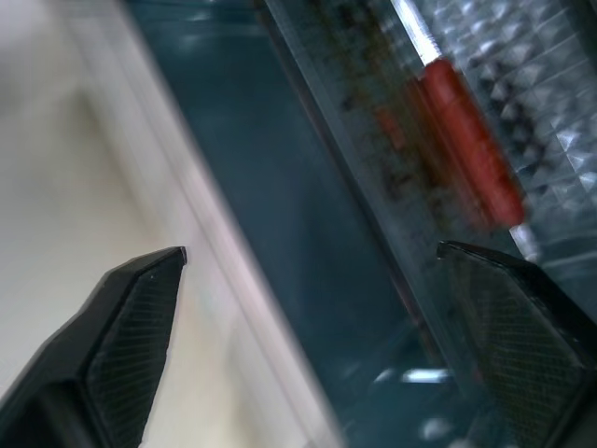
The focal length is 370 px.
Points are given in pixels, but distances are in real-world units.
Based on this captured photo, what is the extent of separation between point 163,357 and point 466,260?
7.5cm

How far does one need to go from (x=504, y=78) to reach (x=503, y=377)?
8.06 inches

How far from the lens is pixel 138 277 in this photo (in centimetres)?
7.3

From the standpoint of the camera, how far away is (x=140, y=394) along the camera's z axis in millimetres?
72

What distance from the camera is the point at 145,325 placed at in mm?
74

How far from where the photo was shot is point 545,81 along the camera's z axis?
212 mm

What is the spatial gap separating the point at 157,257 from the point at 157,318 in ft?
0.046

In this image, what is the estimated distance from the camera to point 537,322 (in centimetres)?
6.4

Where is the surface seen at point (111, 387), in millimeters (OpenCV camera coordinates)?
(-31, 28, 63)

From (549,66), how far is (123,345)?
0.256 meters

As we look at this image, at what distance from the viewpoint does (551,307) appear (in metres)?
0.065

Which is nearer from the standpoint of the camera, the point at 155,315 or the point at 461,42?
the point at 155,315

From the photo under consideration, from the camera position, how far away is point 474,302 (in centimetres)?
8.6

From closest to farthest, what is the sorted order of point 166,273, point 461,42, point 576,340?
point 576,340 < point 166,273 < point 461,42

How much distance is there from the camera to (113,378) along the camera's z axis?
0.063m

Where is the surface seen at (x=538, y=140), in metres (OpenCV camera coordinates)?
(0.145, -0.049, 0.216)

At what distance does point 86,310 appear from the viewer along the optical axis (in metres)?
0.067

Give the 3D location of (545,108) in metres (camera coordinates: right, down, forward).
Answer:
(0.147, -0.067, 0.213)

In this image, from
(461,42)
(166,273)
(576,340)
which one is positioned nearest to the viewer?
(576,340)

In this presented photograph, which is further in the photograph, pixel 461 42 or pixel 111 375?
pixel 461 42

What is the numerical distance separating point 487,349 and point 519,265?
0.020m

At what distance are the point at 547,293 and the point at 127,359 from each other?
79 millimetres
